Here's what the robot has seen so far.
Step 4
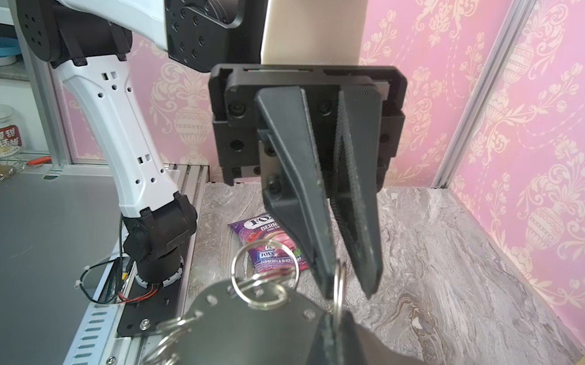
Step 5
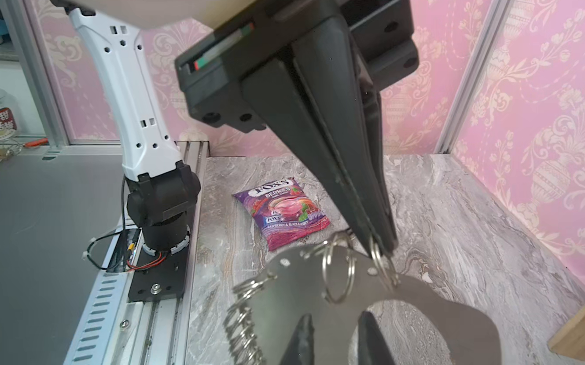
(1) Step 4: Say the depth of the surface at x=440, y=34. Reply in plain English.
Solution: 67.7cm from the camera.
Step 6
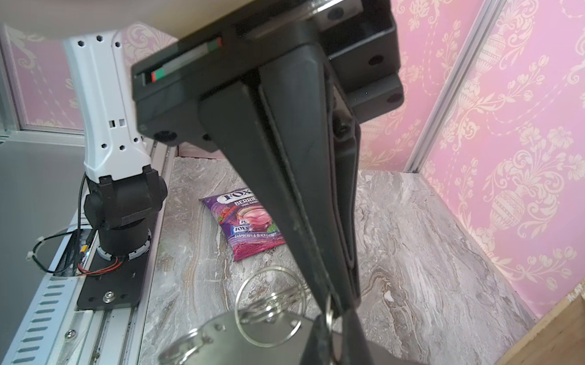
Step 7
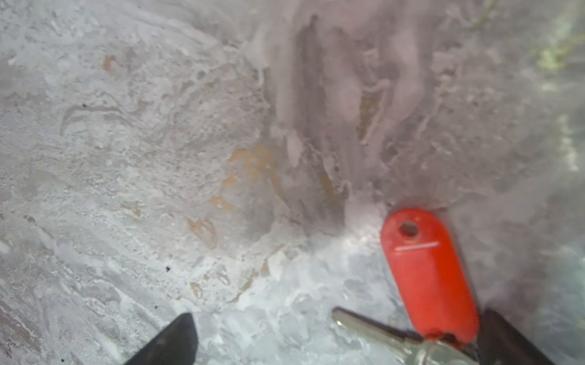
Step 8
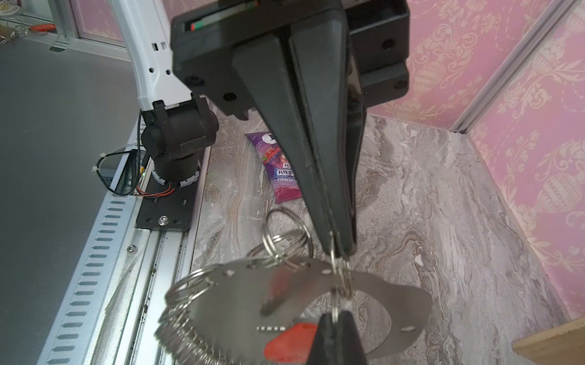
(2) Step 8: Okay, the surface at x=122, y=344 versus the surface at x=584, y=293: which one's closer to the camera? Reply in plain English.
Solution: The surface at x=122, y=344, by the look of it.
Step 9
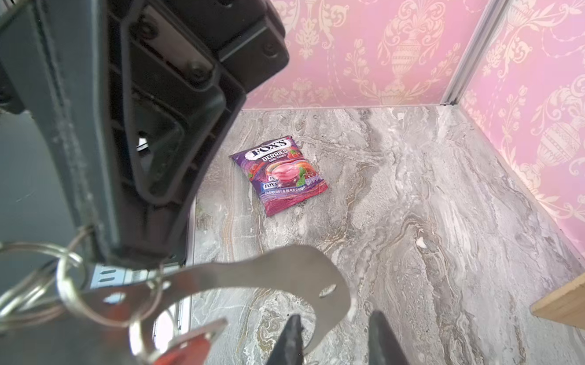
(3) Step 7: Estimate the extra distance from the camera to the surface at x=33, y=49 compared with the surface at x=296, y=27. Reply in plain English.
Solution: The gap is 6.2cm.
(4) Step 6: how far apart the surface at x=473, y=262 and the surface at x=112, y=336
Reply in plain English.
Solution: Straight line: 69.4cm.
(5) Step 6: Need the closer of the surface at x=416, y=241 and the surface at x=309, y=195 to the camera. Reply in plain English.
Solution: The surface at x=309, y=195 is in front.
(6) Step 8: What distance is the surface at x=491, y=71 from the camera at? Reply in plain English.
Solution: 74.1cm or so.
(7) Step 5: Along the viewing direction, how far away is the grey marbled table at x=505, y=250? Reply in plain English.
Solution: The depth is 59.8cm.
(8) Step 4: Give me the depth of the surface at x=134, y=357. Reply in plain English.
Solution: I'd say 45.1cm.
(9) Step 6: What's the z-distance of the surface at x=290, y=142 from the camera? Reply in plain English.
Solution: 9.7cm from the camera.
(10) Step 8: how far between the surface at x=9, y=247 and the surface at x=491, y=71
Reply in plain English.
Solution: Roughly 101.3cm.
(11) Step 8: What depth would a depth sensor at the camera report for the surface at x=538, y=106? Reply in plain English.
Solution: I'd say 65.3cm.
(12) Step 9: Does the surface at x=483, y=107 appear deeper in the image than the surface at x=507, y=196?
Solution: yep
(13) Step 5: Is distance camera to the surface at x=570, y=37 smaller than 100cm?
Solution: yep
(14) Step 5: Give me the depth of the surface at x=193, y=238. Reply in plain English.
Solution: Somewhere near 56.9cm.
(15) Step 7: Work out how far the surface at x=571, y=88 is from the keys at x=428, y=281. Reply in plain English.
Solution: Roughly 6.2cm.
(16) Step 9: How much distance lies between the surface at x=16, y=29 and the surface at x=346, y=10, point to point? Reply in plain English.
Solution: 66.7cm
